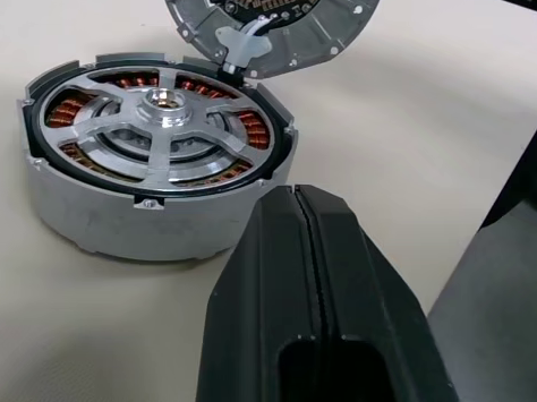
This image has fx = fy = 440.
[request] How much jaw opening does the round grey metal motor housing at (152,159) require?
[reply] 7.9 cm
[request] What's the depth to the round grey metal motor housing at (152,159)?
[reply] 13.2 cm
